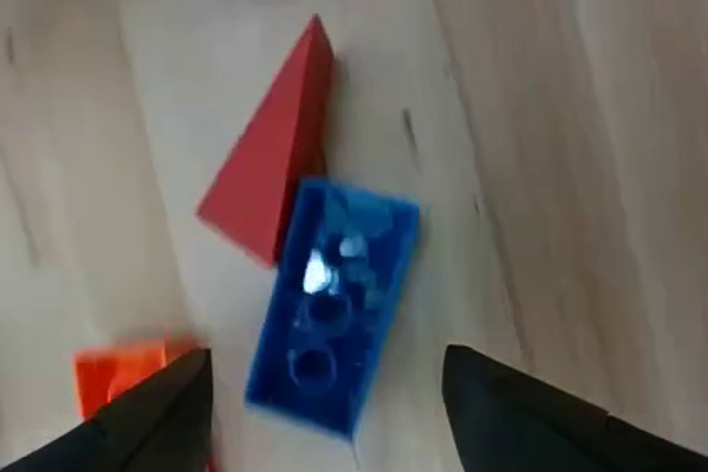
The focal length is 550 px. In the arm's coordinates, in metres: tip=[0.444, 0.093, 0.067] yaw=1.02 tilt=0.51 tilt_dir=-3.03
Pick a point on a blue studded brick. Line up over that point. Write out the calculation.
Blue studded brick: at (333, 309)
Spot straight below the gripper: (359, 359)
Offset right in the picture ≈ -0.006 m
Offset up in the picture ≈ 0.012 m
Picture right, in the arm's axes = (cos(yaw), sin(yaw)) = (cos(1.02), sin(1.02)) = (0.523, 0.852)
Picture up, in the arm's axes = (-sin(yaw), cos(yaw)) = (-0.852, 0.523)
Move = offset right × picture right + offset up × picture up = -0.006 × (0.523, 0.852) + 0.012 × (-0.852, 0.523) = (-0.013, 0.001) m
Target = tip + move = (0.444, 0.093) + (-0.013, 0.001) = (0.431, 0.094) m
Length of the move = √((-0.013)² + 0.001²) = 0.013 m
Lined up before moving (within 0.02 m)? 0.013 < 0.02, so yes
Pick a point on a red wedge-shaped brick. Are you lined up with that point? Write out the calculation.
Red wedge-shaped brick: at (275, 155)
Spot straight below the gripper: (359, 359)
Offset right in the picture ≈ -0.019 m
Offset up in the picture ≈ 0.052 m
Picture right, in the arm's axes = (cos(yaw), sin(yaw)) = (cos(1.02), sin(1.02)) = (0.523, 0.852)
Picture up, in the arm's axes = (-sin(yaw), cos(yaw)) = (-0.852, 0.523)
Move = offset right × picture right + offset up × picture up = -0.019 × (0.523, 0.852) + 0.052 × (-0.852, 0.523) = (-0.054, 0.011) m
Target = tip + move = (0.444, 0.093) + (-0.054, 0.011) = (0.390, 0.104) m
Length of the move = √((-0.054)² + 0.011²) = 0.055 m
Lined up (within 0.02 m)? 0.055 ≥ 0.02, so no
